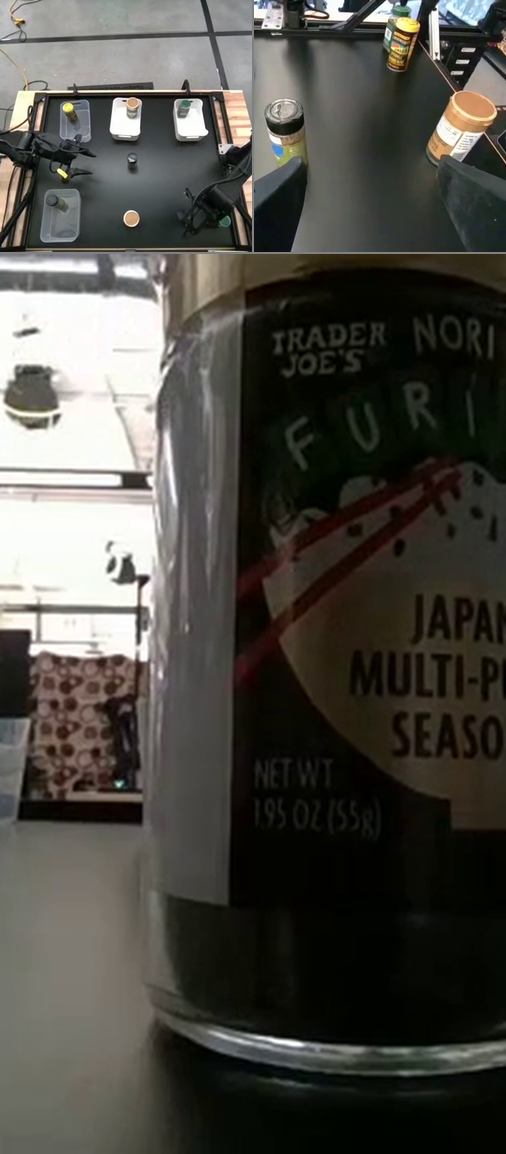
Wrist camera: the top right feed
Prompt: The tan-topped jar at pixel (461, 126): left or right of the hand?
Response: The tan-topped jar at pixel (461, 126)? right.

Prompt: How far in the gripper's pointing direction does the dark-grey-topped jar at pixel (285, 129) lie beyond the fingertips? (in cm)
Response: Still 14.4 centimetres.

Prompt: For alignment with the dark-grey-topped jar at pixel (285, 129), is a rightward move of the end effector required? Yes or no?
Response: No

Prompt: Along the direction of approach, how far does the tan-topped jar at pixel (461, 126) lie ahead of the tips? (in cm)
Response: Estimated 18.1 centimetres.

